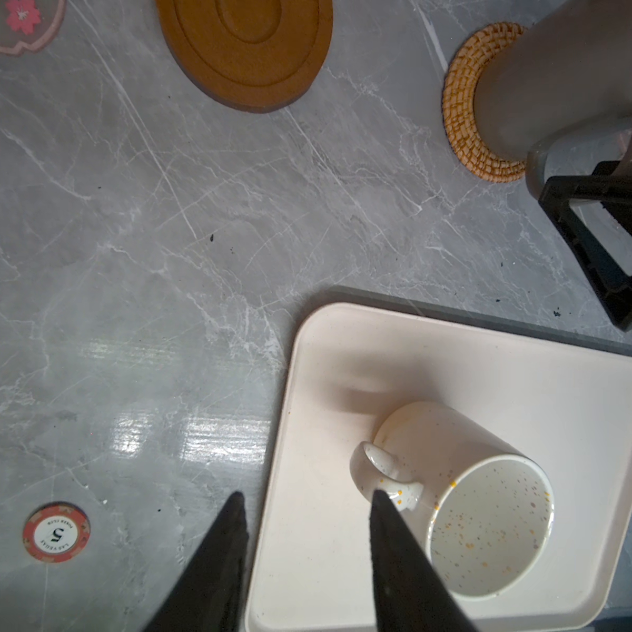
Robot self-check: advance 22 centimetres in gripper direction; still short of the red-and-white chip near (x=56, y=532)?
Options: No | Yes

No

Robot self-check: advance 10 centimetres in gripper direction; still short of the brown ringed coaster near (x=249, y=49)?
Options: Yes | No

Yes

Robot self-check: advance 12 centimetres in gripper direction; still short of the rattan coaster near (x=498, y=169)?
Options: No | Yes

Yes

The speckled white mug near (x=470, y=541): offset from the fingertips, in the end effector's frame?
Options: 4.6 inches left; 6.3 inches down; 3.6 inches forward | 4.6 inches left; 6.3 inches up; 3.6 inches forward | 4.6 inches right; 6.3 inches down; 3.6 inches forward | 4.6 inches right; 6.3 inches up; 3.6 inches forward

4.6 inches right; 6.3 inches down; 3.6 inches forward

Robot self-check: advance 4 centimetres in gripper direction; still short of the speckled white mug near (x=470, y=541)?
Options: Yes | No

Yes

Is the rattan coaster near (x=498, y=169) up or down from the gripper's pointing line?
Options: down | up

up

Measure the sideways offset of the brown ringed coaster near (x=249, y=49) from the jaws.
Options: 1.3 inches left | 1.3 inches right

1.3 inches left

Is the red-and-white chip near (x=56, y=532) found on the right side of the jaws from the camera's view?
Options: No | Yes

No

